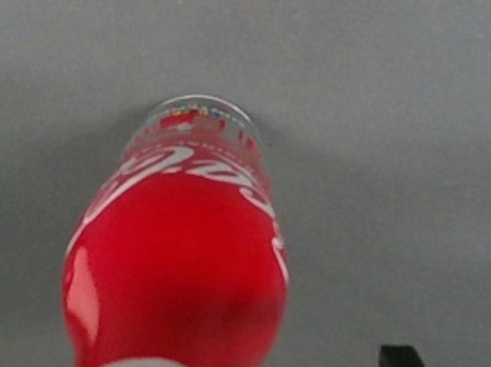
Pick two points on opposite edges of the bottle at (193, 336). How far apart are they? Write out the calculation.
Actual size ≈ 3.9 cm
Edges: (66, 316), (268, 348)
Size in pixels = √((268 − 66)² + (348 − 316)²) = 205 px
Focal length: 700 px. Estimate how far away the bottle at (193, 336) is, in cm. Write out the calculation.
Distance from the camera = focal length × actual size / size in pixels = 700 × 3.9 / 205 = 13.3 cm
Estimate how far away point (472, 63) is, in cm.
26.3
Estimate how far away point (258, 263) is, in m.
0.14
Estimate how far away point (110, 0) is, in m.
0.26
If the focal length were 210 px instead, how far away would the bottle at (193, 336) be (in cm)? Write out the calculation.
Distance from the camera = focal length × actual size / size in pixels = 210 × 3.9 / 205 = 4.0 cm
